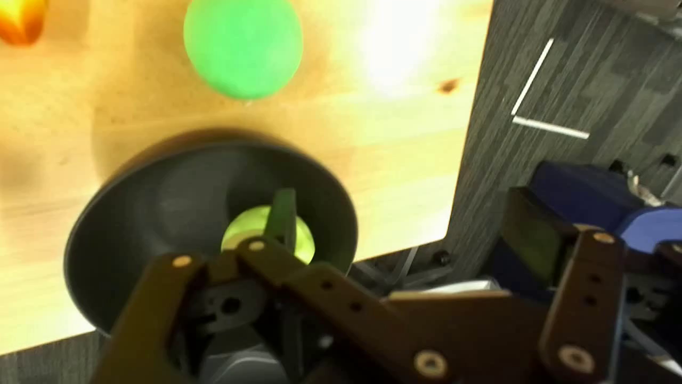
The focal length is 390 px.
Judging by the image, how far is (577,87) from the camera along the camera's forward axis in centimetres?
134.8

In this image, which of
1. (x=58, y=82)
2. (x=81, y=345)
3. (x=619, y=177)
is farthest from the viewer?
(x=619, y=177)

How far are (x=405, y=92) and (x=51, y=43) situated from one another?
21.9 cm

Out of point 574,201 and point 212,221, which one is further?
point 574,201

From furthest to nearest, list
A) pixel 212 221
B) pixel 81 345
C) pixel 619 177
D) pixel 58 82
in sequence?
pixel 619 177
pixel 81 345
pixel 212 221
pixel 58 82

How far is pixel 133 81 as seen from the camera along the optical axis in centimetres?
23.2

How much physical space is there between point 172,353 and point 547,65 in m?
1.442

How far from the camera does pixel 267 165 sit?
0.276m

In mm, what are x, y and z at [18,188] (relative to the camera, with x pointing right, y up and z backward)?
(-198, 3, -241)

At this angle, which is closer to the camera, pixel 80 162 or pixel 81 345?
pixel 80 162

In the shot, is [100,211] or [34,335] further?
[34,335]

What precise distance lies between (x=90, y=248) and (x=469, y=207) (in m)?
1.381

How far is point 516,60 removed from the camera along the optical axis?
1.212m

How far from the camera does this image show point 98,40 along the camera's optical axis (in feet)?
0.709

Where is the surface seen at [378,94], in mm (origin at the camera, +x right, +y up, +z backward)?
(27, 73, -286)

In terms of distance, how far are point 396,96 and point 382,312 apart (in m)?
0.236

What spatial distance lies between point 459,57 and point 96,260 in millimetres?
283

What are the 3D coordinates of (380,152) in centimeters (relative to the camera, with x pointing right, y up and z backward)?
(3.1, 3.3, -31.3)

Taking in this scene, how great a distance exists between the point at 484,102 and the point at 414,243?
1.013 metres

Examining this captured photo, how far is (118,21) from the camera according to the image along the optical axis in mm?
215

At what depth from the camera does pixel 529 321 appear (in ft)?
0.281

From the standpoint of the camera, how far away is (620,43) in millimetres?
1305

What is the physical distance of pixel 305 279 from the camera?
0.091 metres
